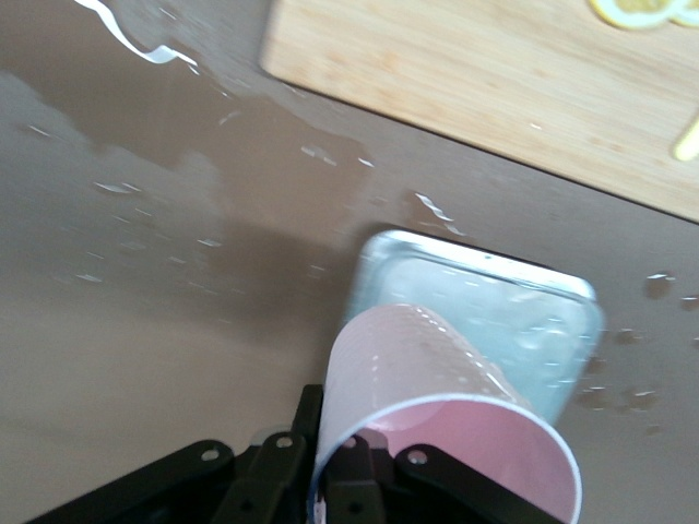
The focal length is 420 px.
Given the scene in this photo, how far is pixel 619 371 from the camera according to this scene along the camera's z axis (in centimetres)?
30.5

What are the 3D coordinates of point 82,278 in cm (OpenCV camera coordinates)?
(-17.2, 0.8, 26.7)

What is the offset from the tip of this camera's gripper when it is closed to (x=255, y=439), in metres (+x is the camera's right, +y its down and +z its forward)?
(-0.062, 0.066, 0.147)

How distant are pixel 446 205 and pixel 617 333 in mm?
157

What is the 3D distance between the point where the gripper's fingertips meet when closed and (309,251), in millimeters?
126

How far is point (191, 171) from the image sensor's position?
24.8 cm

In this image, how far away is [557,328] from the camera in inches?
9.70

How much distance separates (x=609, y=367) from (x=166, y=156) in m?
0.329

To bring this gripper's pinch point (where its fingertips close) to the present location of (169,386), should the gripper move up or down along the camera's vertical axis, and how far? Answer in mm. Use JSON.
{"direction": "down", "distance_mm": 22}

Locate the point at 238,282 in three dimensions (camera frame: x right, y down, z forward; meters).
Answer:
(-0.073, 0.010, 0.272)

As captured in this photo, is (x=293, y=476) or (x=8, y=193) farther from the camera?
(x=8, y=193)

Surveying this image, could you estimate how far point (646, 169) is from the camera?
245mm

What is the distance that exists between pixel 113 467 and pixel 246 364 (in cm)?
13.8

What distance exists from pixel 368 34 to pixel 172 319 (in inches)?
8.26

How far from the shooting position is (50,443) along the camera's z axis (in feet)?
1.005

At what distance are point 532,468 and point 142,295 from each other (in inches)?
9.50

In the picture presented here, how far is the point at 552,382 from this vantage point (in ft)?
0.860

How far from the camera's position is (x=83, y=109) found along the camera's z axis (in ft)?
0.772

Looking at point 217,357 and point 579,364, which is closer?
point 579,364

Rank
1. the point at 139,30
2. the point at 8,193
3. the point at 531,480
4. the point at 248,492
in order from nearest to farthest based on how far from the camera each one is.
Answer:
the point at 248,492, the point at 531,480, the point at 139,30, the point at 8,193

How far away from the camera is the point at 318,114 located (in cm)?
24.0

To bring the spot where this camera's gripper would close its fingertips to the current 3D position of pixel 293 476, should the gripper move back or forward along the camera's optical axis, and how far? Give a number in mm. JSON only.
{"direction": "back", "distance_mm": 59}

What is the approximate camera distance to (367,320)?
176mm

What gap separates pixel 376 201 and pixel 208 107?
11.0 centimetres

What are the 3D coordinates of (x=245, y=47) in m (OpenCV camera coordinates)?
(-0.058, -0.119, 0.227)

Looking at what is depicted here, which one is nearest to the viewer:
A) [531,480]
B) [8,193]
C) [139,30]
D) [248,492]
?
[248,492]

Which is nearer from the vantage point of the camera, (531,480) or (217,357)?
(531,480)
